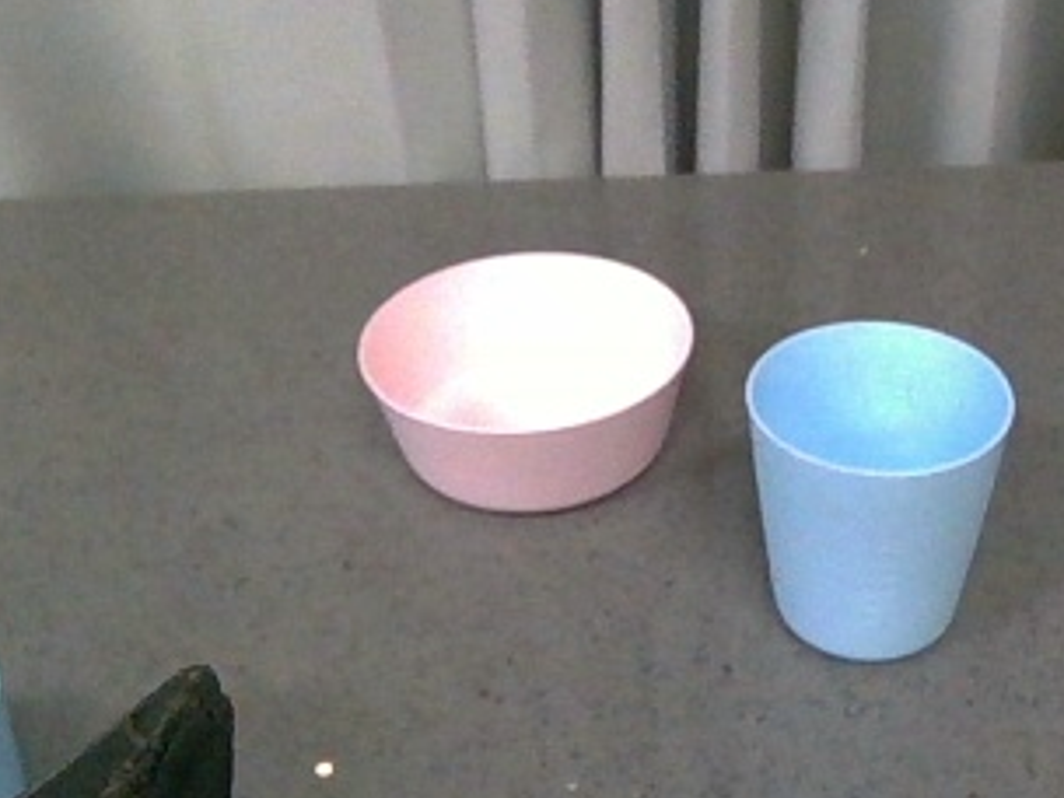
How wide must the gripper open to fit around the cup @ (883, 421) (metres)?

0.06 m

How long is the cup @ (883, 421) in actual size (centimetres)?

10 cm

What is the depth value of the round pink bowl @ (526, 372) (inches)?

22 in

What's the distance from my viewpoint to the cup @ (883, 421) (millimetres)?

448 mm

